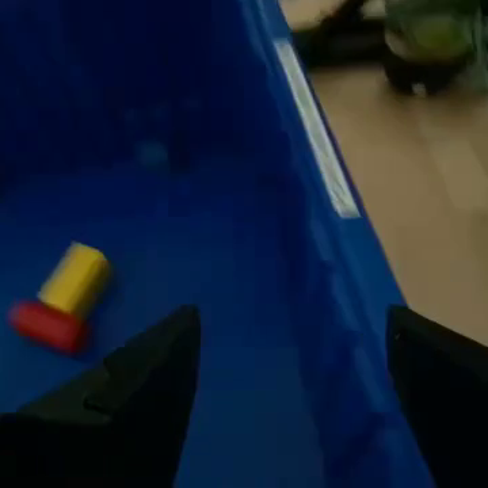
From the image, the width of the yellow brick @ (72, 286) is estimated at 1.7 inches.
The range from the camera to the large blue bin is 16.4 inches.
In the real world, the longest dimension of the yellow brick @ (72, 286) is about 2.5 inches.
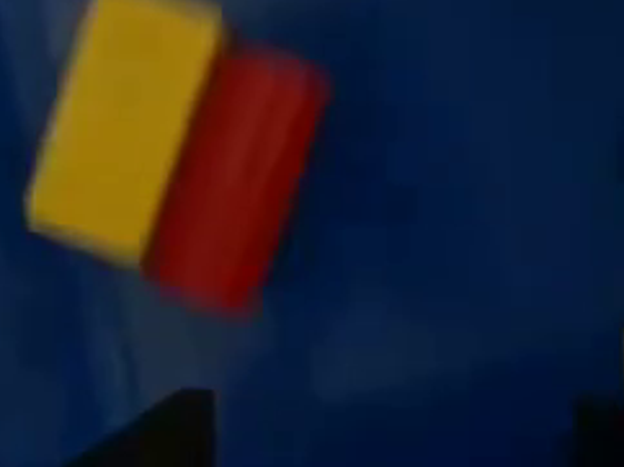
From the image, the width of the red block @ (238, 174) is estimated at 1.1 inches.
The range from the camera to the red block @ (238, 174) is 7.7 inches.
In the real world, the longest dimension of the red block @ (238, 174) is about 2.4 inches.
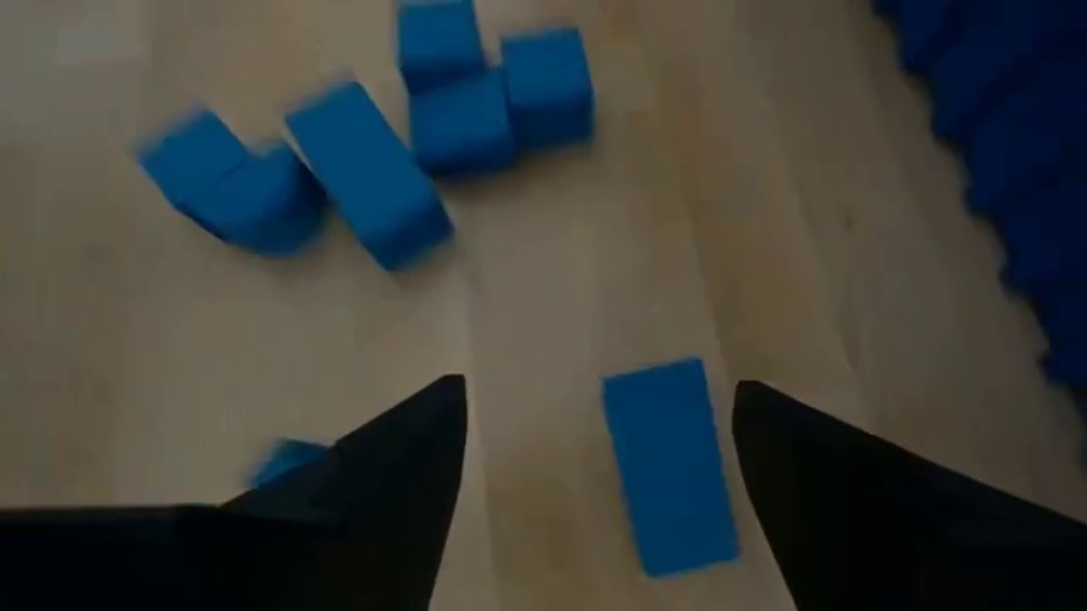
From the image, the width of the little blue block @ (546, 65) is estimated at 1.1 inches.
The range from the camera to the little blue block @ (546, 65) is 7.7 inches.
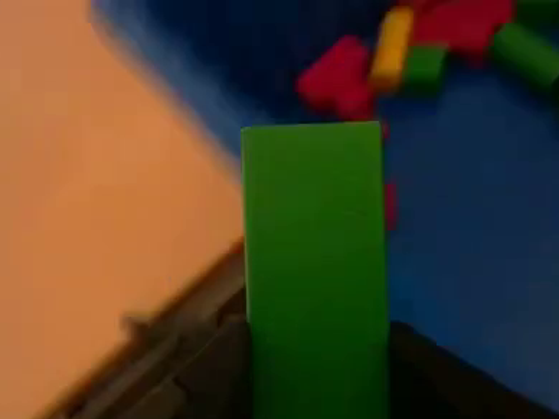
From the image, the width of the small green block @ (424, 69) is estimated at 1.2 inches.
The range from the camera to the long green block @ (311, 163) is 3.8 inches.
